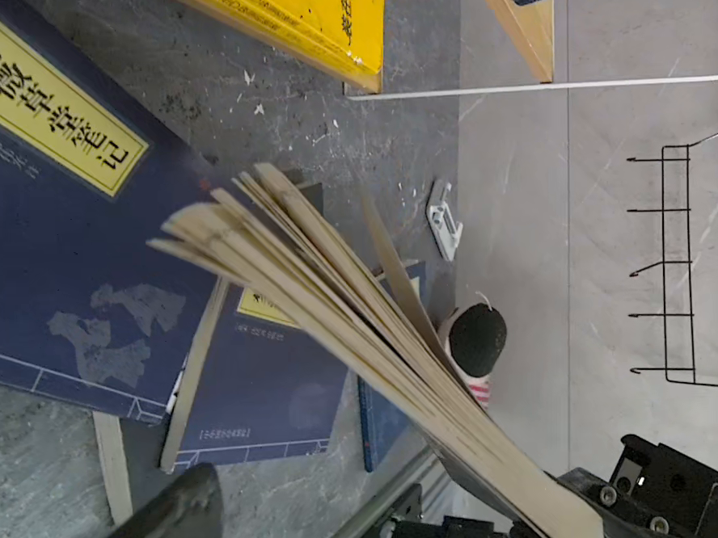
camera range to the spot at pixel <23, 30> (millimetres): 253
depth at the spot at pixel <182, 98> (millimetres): 377
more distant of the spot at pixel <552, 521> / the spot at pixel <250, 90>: spot at pixel <250, 90>
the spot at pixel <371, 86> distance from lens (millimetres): 517
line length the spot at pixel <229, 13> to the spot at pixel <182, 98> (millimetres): 60
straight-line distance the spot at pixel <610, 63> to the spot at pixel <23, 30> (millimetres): 815
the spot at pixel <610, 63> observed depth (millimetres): 809
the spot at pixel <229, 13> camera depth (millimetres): 352
